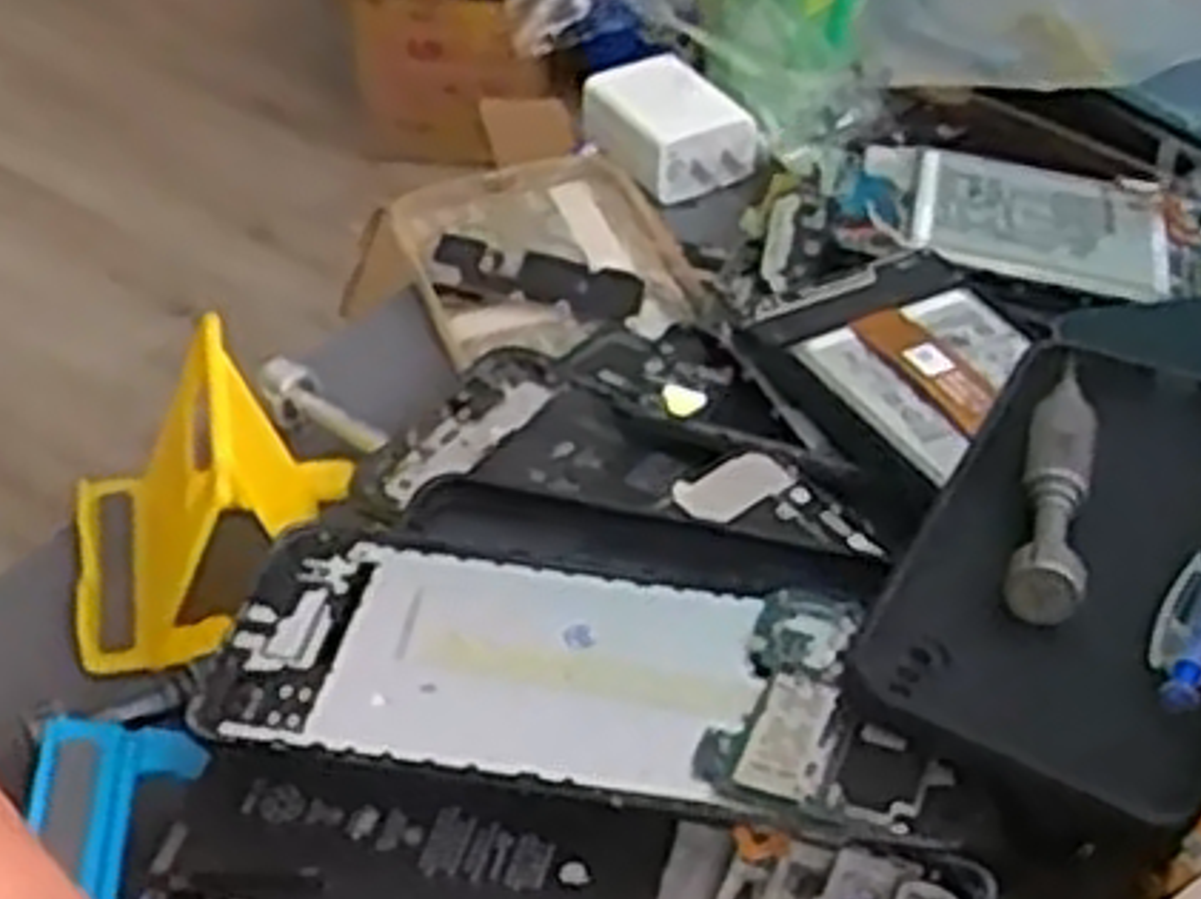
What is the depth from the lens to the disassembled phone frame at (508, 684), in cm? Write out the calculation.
Opposite edges: (228, 633), (759, 706)
Actual size across the view: about 11.5 cm
Size in pixels = sqrt((759 - 228)^2 + (706 - 633)^2) = 536 px
Focal length: about 1680 px
Depth = focal length * actual size / size in pixels = 1680 * 11.5 / 536 = 36.0 cm
